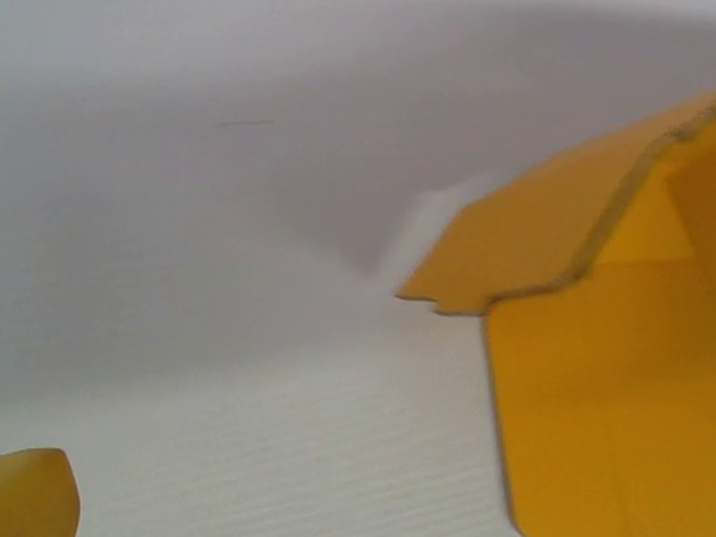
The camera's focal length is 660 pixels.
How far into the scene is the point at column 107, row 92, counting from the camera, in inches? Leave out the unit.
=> 8
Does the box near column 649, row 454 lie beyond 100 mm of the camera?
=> yes
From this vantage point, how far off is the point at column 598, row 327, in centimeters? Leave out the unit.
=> 24
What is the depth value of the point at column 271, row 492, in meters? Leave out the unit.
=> 0.20
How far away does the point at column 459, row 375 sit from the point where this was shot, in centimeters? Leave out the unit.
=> 22
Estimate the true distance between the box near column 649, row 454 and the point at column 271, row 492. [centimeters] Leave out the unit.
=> 13
